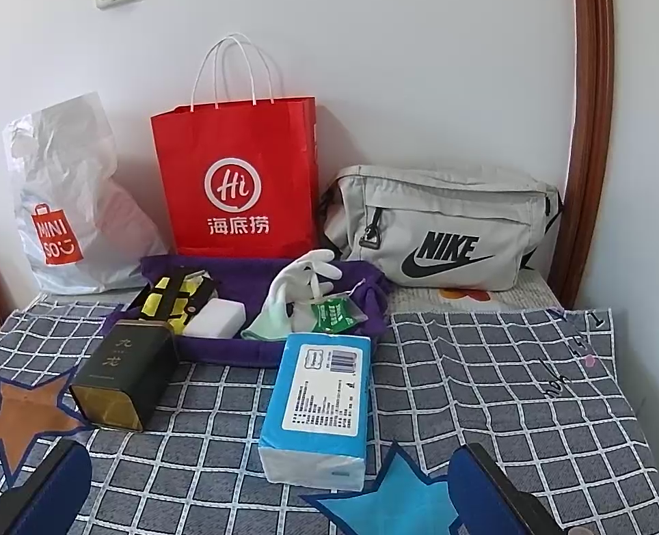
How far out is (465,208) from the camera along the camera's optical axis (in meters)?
0.609

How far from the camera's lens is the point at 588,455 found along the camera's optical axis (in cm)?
35.2

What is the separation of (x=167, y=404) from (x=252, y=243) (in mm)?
299

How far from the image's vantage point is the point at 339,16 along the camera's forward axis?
59.9 cm

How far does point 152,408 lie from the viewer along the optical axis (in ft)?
1.328

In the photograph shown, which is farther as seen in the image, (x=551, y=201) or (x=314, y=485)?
(x=551, y=201)

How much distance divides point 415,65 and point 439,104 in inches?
3.07

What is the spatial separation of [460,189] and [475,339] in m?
0.221

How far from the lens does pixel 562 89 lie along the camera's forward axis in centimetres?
63.8

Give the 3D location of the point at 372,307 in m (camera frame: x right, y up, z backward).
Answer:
(0.057, -0.051, -0.546)

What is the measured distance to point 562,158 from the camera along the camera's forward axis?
0.695m

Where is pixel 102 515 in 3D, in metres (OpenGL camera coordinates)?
(-0.198, -0.218, -0.286)

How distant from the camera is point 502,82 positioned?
64.1 centimetres

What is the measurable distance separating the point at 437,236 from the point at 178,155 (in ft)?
1.306

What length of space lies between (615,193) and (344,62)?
509 mm

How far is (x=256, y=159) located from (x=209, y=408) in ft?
1.149

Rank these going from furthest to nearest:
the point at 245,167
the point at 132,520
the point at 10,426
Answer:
the point at 245,167, the point at 10,426, the point at 132,520

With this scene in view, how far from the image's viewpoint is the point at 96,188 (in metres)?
0.533

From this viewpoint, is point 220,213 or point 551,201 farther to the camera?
point 551,201

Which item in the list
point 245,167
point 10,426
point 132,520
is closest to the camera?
point 132,520

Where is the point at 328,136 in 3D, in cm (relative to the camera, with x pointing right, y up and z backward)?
(0.3, 22.1, -69.1)

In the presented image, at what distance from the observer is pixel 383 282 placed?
60.8 cm

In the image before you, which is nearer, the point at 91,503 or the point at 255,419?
the point at 91,503
